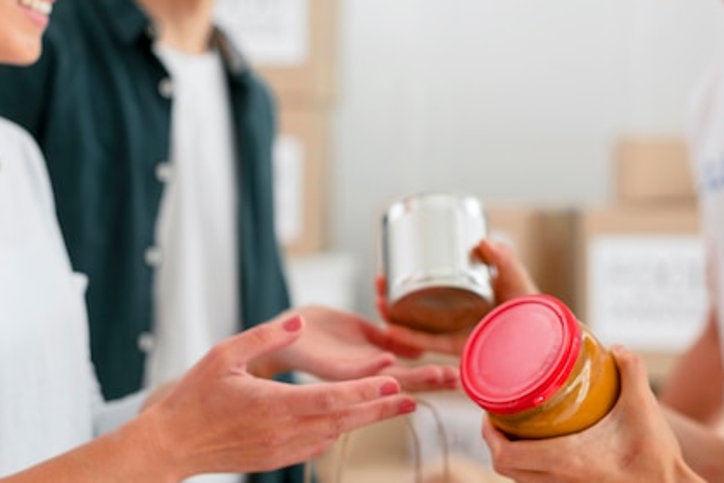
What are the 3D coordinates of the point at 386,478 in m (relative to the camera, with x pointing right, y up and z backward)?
(0.05, -0.50, -2.34)

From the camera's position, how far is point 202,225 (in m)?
1.76

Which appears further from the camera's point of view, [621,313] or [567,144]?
[567,144]

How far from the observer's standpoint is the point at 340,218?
3.03 m

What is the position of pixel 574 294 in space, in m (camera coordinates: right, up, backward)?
(0.49, -0.12, -2.55)

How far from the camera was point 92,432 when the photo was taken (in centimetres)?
120

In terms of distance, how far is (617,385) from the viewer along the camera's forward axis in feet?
2.69

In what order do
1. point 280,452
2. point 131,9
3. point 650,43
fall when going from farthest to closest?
point 650,43
point 131,9
point 280,452

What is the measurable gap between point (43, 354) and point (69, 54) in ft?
2.39

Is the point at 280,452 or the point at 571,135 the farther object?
the point at 571,135

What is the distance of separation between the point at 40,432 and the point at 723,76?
44.1 inches

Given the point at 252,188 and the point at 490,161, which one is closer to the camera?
the point at 252,188

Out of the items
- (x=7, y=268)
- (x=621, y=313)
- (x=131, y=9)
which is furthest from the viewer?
(x=621, y=313)

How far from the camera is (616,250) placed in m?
2.42

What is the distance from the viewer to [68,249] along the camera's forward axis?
1613mm

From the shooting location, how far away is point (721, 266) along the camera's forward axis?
5.18ft

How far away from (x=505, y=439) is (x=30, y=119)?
105cm

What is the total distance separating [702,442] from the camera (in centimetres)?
117

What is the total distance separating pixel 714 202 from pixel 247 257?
27.7 inches

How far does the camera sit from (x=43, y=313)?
109cm

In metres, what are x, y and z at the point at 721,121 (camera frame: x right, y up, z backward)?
(0.53, 0.18, -1.61)

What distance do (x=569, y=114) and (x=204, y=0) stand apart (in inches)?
55.3

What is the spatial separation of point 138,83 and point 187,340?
398mm
